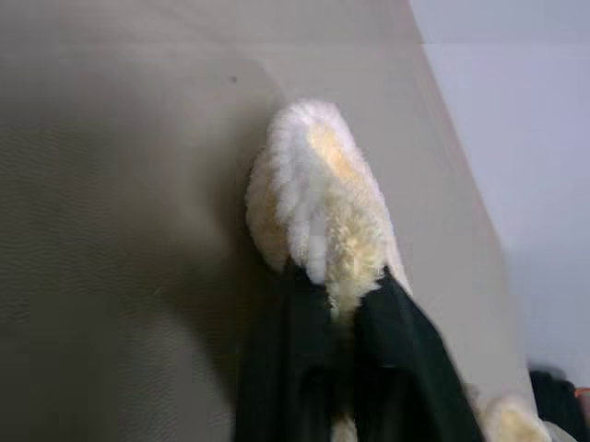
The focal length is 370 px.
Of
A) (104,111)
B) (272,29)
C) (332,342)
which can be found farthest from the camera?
(272,29)

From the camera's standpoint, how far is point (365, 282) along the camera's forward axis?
0.222 feet

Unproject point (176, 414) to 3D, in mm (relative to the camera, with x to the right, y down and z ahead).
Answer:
(-27, 44, 82)

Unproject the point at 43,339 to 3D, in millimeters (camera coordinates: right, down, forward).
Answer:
(-47, 22, 67)

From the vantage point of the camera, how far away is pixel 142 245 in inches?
3.39

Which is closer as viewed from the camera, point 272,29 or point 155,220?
point 155,220

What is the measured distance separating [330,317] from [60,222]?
57 millimetres

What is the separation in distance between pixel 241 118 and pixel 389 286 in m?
0.085

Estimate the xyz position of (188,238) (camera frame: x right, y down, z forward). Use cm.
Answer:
(-2.8, 0.4, 9.7)

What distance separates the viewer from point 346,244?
0.070 metres

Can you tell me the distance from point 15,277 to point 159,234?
0.103 ft

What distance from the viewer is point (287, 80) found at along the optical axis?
0.165 meters

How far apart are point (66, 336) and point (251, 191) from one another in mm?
60

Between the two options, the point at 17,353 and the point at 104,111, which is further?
the point at 104,111

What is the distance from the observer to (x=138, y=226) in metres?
0.087

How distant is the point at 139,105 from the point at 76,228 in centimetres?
3.7

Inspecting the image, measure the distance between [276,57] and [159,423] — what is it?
145mm

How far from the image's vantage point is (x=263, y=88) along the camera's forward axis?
0.475 ft

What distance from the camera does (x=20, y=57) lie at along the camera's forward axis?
7.4 centimetres

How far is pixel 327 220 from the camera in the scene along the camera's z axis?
0.073m

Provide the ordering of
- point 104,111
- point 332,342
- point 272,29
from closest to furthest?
point 332,342, point 104,111, point 272,29

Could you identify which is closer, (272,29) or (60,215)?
(60,215)

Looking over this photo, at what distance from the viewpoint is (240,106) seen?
0.128m
